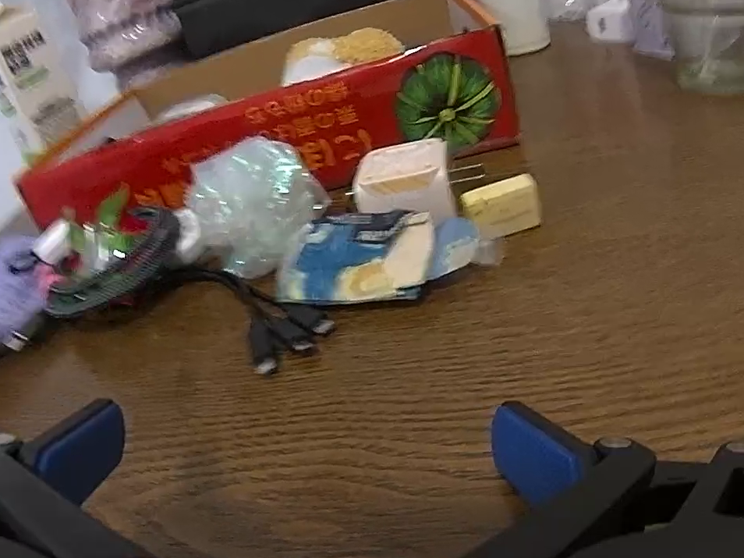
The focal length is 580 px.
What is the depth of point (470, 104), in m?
0.298
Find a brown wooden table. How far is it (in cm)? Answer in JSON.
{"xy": [659, 299], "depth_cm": 17.8}
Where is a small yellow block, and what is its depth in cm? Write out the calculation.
Pixel: (503, 205)
Edges: (494, 181), (512, 235)
Size in pixels = √((512 − 494)² + (235 − 181)²) = 57 px
Real size ≈ 2.4 cm
Depth = focal length × real size / size in pixels = 580 × 2.4 / 57 = 24.4 cm
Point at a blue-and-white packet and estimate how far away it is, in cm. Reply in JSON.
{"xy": [355, 259], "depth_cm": 24.2}
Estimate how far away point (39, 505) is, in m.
0.068
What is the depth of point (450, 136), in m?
0.311
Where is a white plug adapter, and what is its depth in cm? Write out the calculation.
Pixel: (405, 178)
Edges: (353, 196), (448, 178)
Size in pixels = √((448 − 353)² + (196 − 178)²) = 97 px
Real size ≈ 4.3 cm
Depth = focal length × real size / size in pixels = 580 × 4.3 / 97 = 25.7 cm
